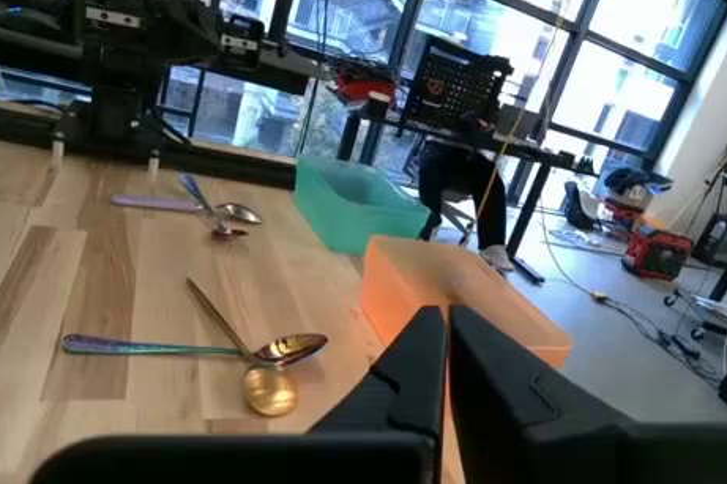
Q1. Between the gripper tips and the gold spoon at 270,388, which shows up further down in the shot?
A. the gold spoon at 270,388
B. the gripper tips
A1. A

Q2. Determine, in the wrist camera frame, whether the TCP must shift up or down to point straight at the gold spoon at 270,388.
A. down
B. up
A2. A

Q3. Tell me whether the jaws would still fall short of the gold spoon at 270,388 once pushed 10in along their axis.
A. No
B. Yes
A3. A

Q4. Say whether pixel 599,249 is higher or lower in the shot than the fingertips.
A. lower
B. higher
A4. B

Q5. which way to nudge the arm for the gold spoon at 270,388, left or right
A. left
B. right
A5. A

